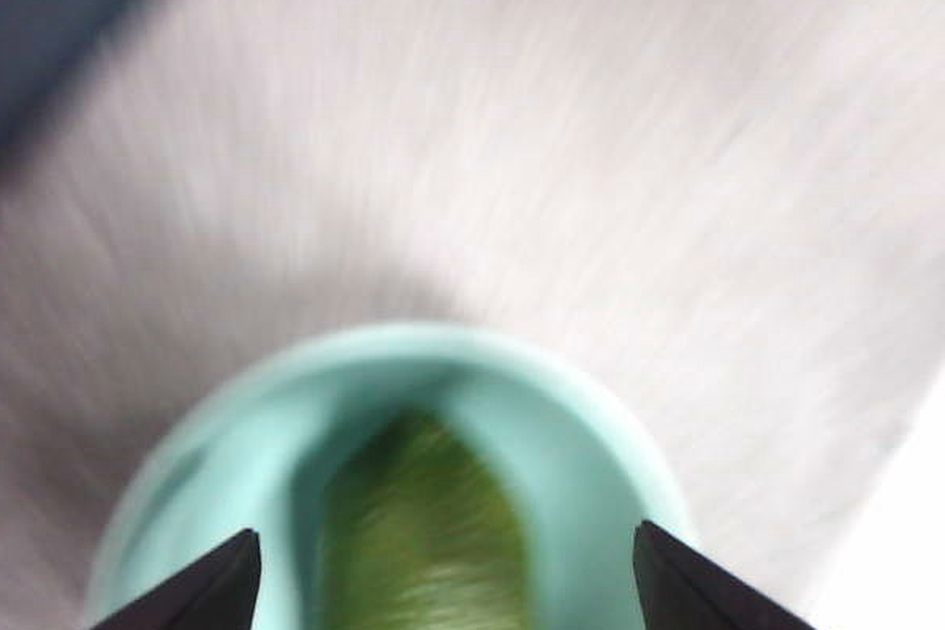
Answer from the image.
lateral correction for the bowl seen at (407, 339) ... 1.0 centimeters to the left.
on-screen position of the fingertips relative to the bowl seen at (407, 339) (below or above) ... Below.
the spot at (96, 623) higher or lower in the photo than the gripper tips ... Lower.
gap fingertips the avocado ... 3.1 centimeters.
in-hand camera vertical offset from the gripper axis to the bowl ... 2.6 centimeters up.
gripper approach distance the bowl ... 3.6 centimeters.
